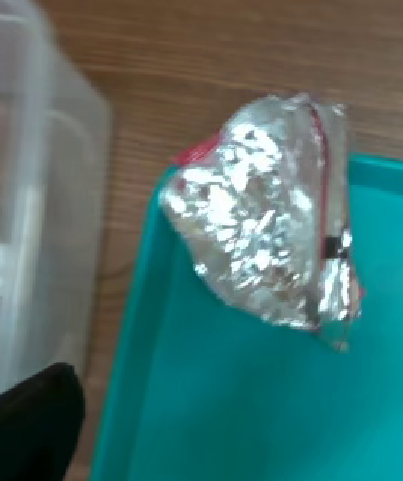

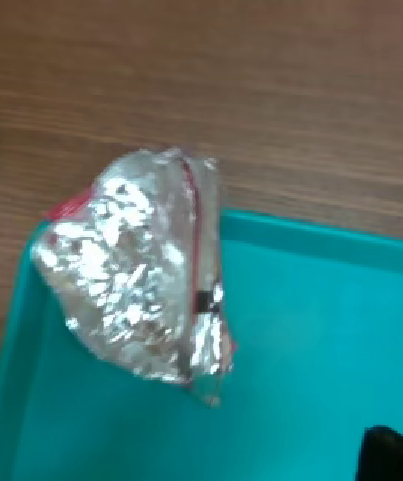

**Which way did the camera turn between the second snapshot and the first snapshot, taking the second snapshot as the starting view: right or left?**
left

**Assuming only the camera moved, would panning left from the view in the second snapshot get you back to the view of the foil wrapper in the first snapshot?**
yes

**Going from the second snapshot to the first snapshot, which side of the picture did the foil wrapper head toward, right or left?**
right

